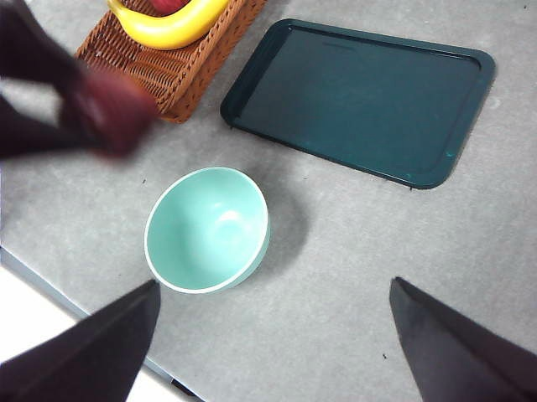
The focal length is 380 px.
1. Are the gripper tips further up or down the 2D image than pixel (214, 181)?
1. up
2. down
2.
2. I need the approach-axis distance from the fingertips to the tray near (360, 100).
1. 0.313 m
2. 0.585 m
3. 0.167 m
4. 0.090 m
1.
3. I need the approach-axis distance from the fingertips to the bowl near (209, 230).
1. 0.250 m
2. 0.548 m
1.
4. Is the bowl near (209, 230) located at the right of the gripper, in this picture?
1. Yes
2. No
2.
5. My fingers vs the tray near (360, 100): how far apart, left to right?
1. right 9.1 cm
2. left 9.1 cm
1.
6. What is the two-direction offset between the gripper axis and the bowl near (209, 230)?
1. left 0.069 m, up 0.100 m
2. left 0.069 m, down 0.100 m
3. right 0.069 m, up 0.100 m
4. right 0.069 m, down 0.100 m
2.
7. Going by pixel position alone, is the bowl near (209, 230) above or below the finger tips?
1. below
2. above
2.
